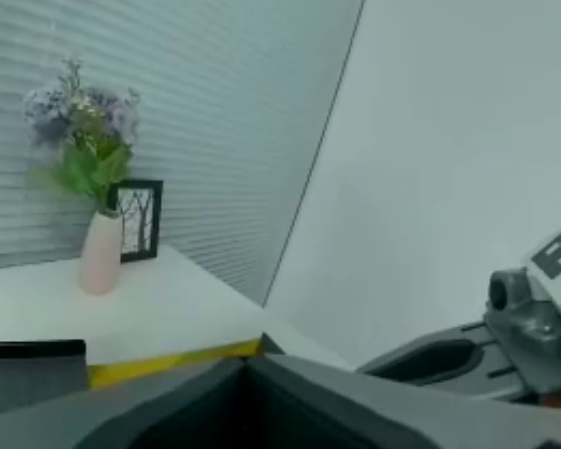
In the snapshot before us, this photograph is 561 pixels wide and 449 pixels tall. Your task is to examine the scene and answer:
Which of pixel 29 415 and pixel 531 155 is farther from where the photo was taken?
pixel 531 155

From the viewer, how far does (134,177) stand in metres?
0.576

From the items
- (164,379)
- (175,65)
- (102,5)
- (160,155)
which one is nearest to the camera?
(164,379)

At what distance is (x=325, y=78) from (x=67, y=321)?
1.008m

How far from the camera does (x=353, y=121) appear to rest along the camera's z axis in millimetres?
1124

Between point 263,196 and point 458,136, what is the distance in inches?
25.84

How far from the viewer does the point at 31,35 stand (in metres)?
0.322

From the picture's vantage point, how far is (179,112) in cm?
60.5

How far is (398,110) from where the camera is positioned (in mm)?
1047

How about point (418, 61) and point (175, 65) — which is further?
point (418, 61)

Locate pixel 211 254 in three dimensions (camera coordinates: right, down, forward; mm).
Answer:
(-191, 86, 892)

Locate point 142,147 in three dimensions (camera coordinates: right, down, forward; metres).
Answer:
(-0.259, -0.146, 0.567)

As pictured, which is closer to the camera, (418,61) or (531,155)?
(531,155)

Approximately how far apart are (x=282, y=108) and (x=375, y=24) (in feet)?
1.749

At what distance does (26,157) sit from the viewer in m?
0.390

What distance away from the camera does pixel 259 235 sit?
1.075 m

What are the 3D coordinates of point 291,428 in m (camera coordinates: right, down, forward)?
(0.004, 0.055, 0.080)

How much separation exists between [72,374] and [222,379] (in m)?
0.228

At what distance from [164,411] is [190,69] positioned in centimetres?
63.9

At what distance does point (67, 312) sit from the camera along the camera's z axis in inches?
15.09

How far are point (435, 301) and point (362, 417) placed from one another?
3.691ft

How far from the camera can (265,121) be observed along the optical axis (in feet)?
2.807

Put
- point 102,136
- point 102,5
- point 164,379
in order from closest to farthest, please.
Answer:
point 164,379 < point 102,136 < point 102,5
